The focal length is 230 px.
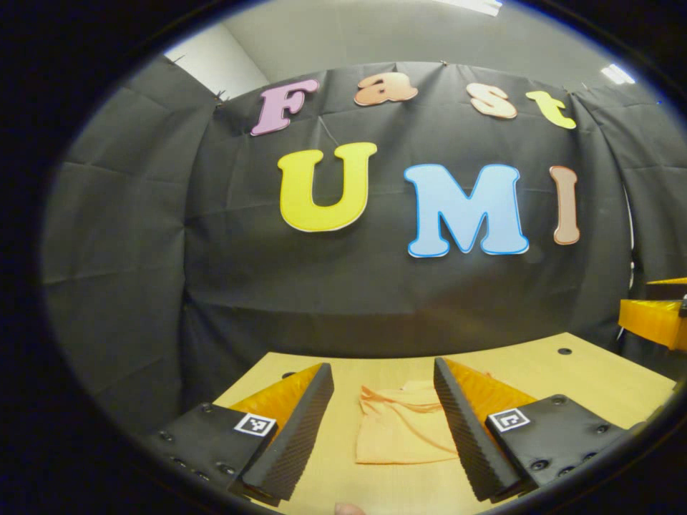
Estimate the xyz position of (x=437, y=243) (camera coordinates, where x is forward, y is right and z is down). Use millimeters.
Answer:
(621, 270, -47)

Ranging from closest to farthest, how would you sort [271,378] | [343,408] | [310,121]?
1. [343,408]
2. [271,378]
3. [310,121]

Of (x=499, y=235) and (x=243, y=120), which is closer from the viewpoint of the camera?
(x=499, y=235)

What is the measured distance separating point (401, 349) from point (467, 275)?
0.34 meters

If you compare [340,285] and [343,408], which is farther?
[340,285]

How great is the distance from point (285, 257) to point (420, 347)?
1.781 feet

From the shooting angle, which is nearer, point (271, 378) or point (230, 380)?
point (271, 378)

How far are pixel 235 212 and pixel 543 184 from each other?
1.10m

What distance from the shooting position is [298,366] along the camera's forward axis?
25.08 inches

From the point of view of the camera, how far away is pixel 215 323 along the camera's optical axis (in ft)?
2.53

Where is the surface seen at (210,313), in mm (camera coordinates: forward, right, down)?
(772, -534, 240)

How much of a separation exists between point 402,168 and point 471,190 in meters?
0.23

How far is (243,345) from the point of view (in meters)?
0.76

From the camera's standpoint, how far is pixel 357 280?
67.6 centimetres

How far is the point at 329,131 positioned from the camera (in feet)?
2.29

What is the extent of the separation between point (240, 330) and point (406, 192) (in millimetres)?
793

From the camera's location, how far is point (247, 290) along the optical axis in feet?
2.44

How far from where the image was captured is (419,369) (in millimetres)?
562

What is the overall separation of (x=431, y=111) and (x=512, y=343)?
1.00 meters

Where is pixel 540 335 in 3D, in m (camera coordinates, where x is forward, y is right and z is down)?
(0.559, 0.709, 0.331)

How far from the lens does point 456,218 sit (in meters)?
0.61

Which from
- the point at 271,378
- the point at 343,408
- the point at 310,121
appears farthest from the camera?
the point at 310,121

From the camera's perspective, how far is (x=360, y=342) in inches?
26.88
